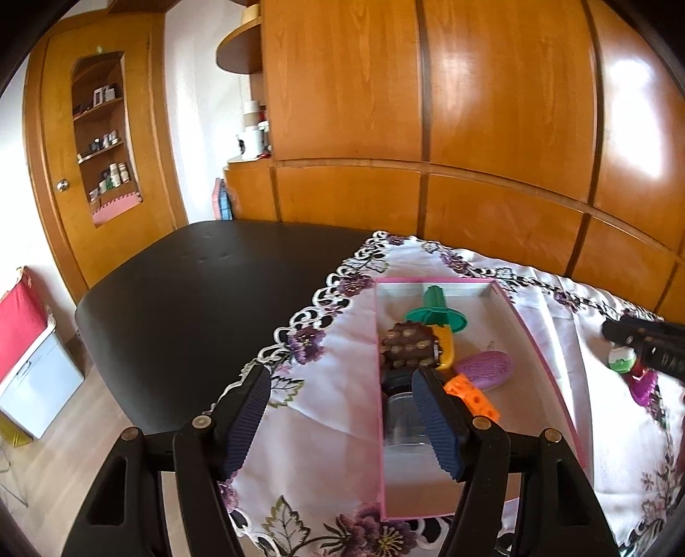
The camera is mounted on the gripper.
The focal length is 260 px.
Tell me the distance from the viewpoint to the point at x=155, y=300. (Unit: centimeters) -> 42 cm
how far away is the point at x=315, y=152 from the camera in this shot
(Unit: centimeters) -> 55 cm
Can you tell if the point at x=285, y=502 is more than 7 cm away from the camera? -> yes
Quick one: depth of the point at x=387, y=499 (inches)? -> 6 in
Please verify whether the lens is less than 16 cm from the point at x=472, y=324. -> no
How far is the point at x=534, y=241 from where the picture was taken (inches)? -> 18 in
